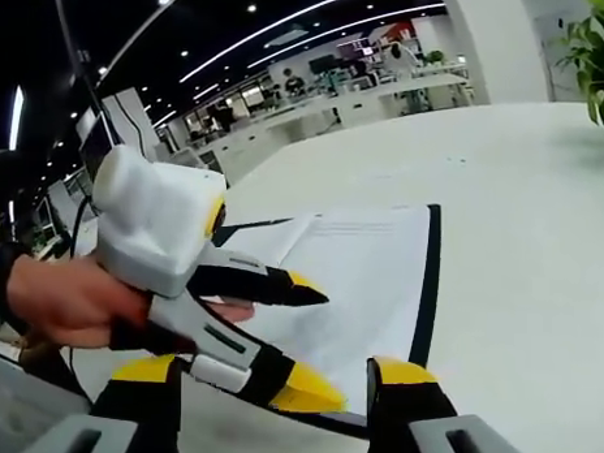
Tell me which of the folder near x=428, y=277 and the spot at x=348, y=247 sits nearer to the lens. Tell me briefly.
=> The folder near x=428, y=277 is nearer the lens.
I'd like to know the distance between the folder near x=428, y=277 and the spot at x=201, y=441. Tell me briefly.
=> Best guess: 26.6cm.
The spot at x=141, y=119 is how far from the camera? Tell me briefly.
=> I'd estimate 400.1cm.
